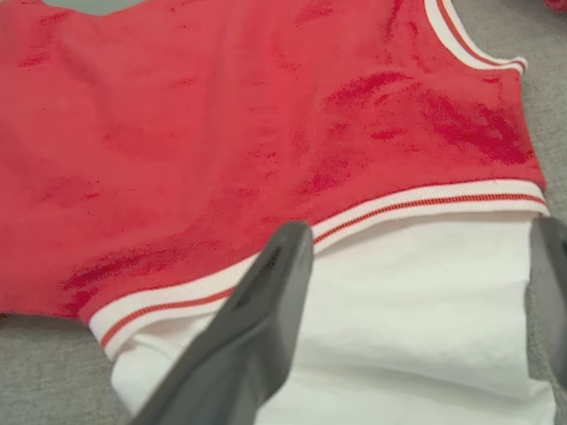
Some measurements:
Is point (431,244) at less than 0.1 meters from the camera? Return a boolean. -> false
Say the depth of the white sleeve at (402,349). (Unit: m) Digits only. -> 0.151
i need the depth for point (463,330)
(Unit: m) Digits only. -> 0.147
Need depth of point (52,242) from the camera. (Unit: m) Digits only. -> 0.243
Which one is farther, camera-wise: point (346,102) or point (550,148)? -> point (346,102)
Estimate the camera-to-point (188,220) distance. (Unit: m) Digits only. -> 0.216
